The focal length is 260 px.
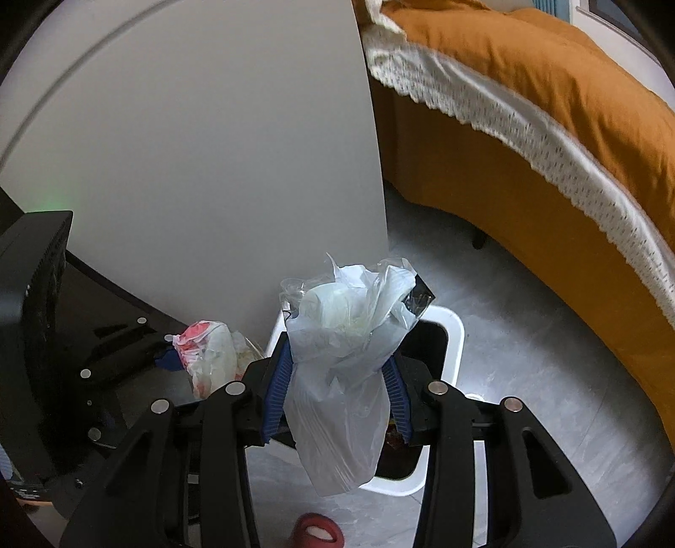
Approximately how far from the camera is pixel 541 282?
0.50 m

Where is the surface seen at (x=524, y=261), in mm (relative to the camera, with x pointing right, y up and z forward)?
(372, 30, 413)

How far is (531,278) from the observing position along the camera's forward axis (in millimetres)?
515

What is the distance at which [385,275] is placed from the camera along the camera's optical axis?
9.3cm

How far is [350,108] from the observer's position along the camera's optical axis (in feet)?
0.78

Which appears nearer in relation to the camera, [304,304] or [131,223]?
[304,304]

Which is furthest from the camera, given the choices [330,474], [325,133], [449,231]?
[449,231]

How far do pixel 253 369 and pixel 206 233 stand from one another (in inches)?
6.81

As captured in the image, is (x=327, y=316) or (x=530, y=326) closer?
(x=327, y=316)

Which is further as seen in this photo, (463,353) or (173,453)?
(463,353)

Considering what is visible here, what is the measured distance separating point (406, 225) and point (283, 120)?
524mm

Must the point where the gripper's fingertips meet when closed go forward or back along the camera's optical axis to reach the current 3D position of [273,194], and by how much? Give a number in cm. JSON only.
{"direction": "forward", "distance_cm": 11.8}

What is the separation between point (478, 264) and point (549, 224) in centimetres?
28.6

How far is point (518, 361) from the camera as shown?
445 millimetres

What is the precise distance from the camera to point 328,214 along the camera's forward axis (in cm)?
32.7

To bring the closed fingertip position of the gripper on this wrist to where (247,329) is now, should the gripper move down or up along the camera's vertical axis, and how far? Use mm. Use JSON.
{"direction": "down", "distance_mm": 38}

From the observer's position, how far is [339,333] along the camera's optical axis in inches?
3.65

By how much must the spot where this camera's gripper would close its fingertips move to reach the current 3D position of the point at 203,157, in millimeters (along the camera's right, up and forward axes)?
(-107, 132, 43)

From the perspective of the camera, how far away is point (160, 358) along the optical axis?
0.394 feet

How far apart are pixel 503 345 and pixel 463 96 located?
1.614ft

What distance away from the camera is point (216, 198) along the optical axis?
205 mm

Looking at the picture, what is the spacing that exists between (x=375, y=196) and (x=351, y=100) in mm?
162

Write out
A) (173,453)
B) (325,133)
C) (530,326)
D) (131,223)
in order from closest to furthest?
(173,453), (131,223), (325,133), (530,326)

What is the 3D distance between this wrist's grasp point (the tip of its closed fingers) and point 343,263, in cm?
30.8

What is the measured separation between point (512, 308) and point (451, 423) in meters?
0.59

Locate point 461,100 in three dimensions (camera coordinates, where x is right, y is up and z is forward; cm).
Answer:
(16.5, 23.1, 25.2)

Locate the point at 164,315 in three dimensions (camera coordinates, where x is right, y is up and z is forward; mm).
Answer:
(-177, -39, 224)
